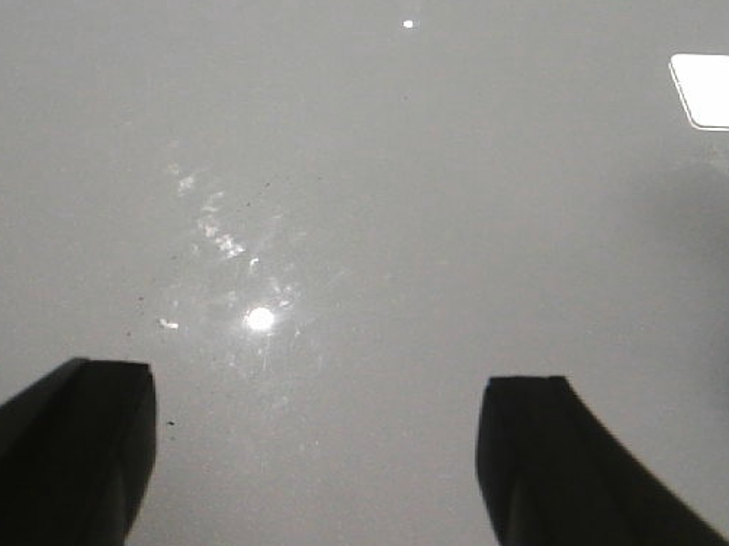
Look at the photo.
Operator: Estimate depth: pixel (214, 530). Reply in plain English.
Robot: In this image, the depth of pixel (214, 530) is roughly 302 millimeters.
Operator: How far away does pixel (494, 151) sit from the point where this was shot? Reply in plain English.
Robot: Pixel (494, 151) appears at a camera distance of 437 millimeters.
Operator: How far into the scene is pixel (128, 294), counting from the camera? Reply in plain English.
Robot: From the lens, pixel (128, 294) is about 362 millimeters away.
